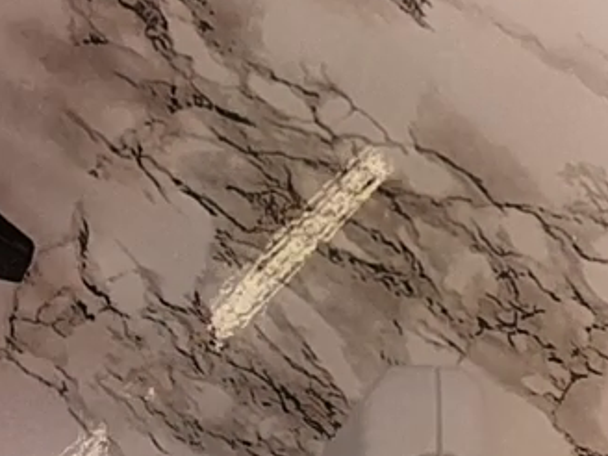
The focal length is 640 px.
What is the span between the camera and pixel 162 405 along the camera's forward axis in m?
0.18

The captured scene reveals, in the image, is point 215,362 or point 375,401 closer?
point 375,401

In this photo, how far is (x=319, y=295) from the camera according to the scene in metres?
0.19

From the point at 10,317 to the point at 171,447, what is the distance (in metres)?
0.06

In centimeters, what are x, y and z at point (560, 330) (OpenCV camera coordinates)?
(8.9, 3.6, 20.8)

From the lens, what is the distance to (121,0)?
0.647 ft

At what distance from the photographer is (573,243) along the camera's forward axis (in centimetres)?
21.4

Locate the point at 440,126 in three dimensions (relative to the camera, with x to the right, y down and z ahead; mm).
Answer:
(46, -34, 211)

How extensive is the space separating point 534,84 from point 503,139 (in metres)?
0.03

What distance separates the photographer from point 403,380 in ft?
0.23

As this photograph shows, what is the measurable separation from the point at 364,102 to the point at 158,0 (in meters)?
0.08

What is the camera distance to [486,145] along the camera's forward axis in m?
0.21

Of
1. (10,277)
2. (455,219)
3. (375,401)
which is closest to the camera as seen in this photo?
(375,401)

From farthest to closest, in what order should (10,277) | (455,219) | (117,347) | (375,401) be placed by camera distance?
1. (455,219)
2. (117,347)
3. (10,277)
4. (375,401)

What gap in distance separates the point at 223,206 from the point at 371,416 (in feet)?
0.43

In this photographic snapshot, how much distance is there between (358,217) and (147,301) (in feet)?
0.23

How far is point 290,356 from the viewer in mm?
189

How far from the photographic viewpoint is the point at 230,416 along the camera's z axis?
0.18 metres

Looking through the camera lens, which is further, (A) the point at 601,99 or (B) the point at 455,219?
(A) the point at 601,99

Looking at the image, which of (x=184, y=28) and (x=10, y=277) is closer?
(x=10, y=277)

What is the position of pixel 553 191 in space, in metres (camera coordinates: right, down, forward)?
(0.089, -0.013, 0.216)

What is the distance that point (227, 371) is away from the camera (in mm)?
185

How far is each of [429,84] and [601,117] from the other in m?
0.07
